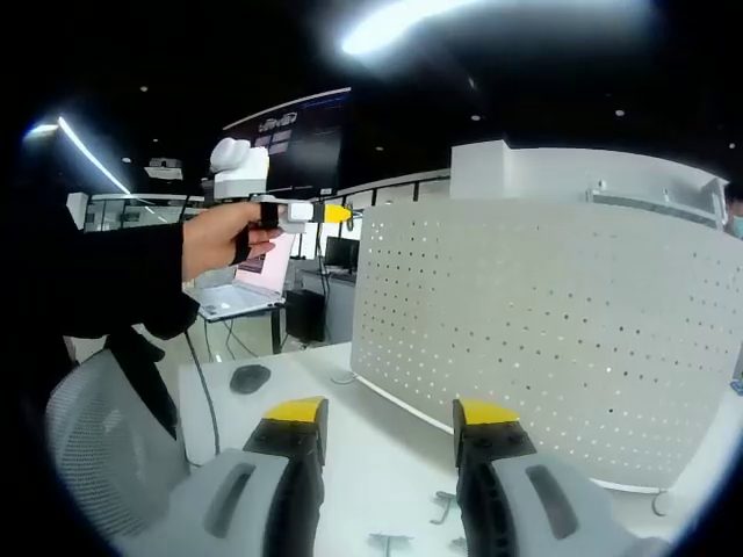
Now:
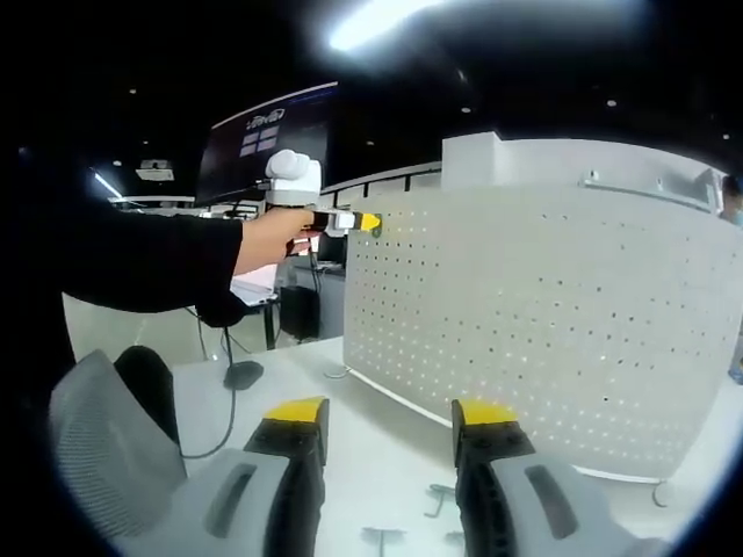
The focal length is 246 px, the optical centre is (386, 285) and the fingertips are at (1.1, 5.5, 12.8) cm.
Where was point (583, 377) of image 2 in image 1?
[589, 389]
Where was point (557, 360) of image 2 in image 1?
[564, 371]
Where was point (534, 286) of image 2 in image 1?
[543, 298]
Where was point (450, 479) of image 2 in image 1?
[454, 484]
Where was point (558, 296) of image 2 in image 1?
[567, 309]
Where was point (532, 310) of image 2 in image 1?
[540, 322]
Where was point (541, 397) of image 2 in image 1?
[548, 407]
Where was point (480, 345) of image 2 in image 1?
[489, 355]
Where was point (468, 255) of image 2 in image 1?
[479, 266]
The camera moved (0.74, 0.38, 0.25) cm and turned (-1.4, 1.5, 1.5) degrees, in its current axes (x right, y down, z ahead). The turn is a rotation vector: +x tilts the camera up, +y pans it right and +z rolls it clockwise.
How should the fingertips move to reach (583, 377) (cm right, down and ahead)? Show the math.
Same point in image 1: (589, 389)
Lens distortion: too large to triangulate
Depth by eye ≈ 21.1 cm
Right of the camera ≈ 23.8 cm
Down from the camera ≈ 11.2 cm
Offset = (right, down, depth) - fingertips = (23.8, 11.2, 21.1) - (1.1, 5.5, 12.8) = (22.7, 5.7, 8.3) cm
Is that point where the fingertips would close? no
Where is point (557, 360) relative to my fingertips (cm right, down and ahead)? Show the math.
Same point in image 1: (564, 371)
Lens distortion: too large to triangulate
Depth by eye ≈ 23.7 cm
Right of the camera ≈ 20.8 cm
Down from the camera ≈ 9.2 cm
Offset = (right, down, depth) - fingertips = (20.8, 9.2, 23.7) - (1.1, 5.5, 12.8) = (19.7, 3.7, 10.9) cm
Is that point where the fingertips would close? no
